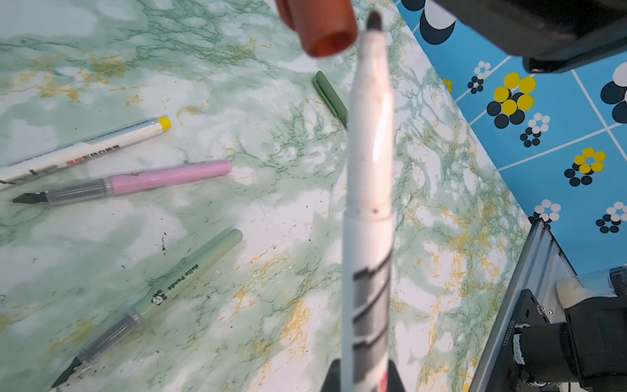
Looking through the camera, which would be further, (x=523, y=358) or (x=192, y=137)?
(x=523, y=358)

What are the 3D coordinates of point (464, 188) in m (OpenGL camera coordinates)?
(0.246, 0.011, -0.459)

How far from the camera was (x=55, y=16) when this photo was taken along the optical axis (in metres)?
0.250

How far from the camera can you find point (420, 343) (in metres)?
0.293

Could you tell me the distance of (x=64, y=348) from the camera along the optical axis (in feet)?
0.588

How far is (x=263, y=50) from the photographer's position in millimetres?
346

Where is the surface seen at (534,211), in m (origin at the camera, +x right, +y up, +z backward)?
(0.458, -0.030, -0.564)

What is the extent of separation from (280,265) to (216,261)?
0.051 meters

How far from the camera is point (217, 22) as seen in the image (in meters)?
0.328

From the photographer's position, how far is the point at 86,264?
19.8cm

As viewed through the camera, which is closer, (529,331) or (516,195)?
(529,331)

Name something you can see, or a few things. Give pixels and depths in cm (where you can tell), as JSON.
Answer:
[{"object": "pink pen", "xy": [145, 181], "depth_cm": 22.4}, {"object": "desk", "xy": [52, 22], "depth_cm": 24.7}, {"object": "pale green pen", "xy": [172, 278], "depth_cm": 20.9}, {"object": "brown cap", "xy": [317, 4]}, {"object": "yellow-ended pen", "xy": [65, 157], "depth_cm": 20.9}, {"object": "white printed pen", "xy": [369, 231]}]

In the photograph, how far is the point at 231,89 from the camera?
30.2 cm

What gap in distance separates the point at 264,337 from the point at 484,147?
56.7 centimetres

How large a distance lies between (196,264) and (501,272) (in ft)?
1.377

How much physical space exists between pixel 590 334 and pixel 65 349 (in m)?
0.447

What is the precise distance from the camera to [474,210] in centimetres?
44.7

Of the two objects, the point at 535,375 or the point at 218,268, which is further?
the point at 535,375
